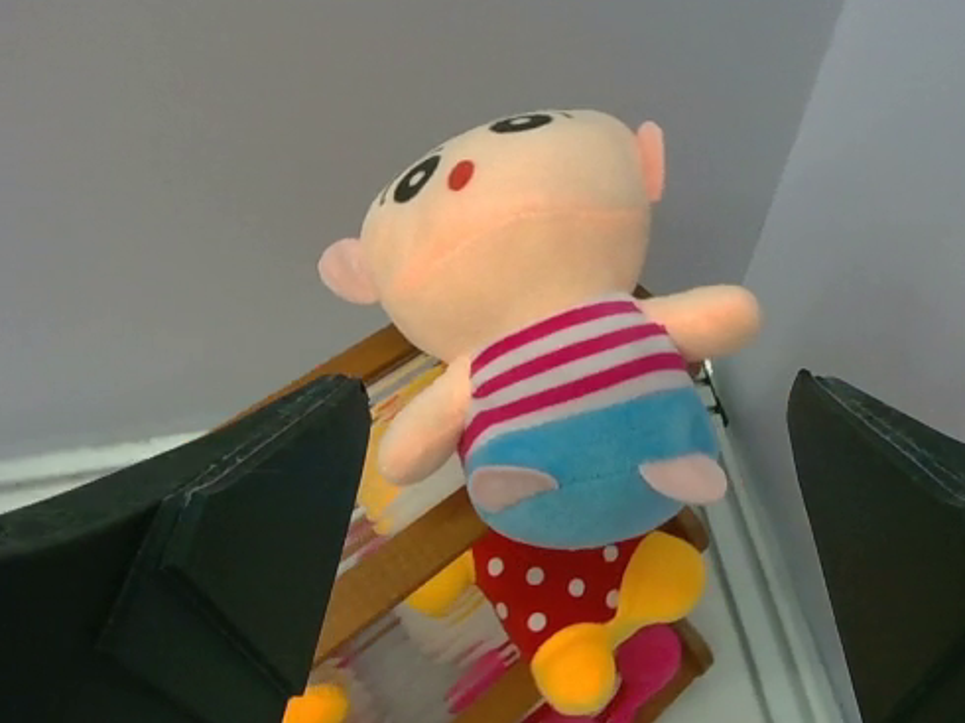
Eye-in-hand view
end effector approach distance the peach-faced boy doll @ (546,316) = 82 mm
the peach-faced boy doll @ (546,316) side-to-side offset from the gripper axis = Left: 8 mm
